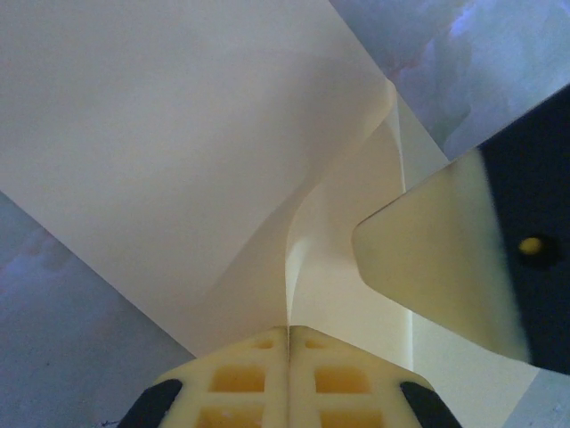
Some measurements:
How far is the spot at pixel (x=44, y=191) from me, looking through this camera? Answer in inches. roughly 3 in
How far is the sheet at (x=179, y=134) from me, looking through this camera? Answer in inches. roughly 3 in
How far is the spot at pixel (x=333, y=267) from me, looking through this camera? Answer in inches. roughly 4 in
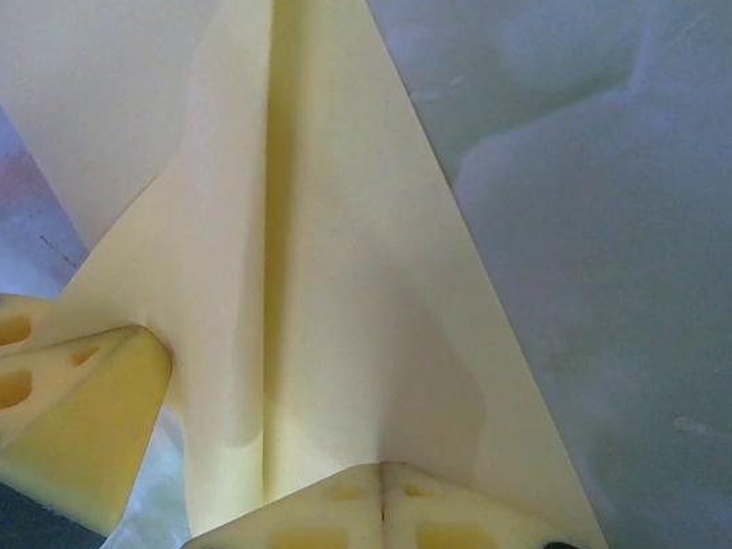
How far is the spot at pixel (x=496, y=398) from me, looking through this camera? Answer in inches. roughly 3 in
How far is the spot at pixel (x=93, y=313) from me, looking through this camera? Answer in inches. roughly 4 in
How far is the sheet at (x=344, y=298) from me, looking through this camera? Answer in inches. roughly 3 in
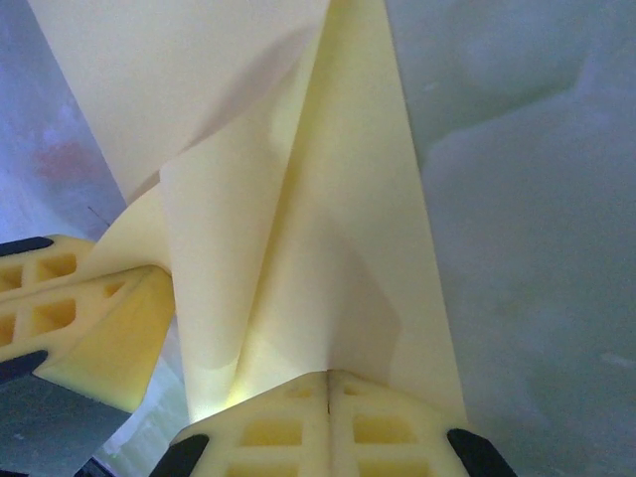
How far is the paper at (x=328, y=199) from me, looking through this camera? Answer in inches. roughly 3 in
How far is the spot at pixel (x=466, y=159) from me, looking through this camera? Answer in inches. roughly 2 in
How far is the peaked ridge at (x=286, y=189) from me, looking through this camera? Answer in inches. roughly 3 in
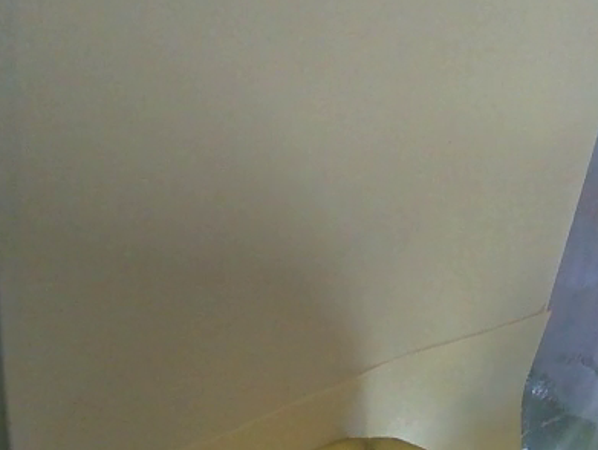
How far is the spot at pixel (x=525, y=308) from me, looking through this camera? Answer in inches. roughly 5 in
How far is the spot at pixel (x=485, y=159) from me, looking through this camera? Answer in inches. roughly 4 in
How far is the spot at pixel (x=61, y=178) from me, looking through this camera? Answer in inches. roughly 2 in
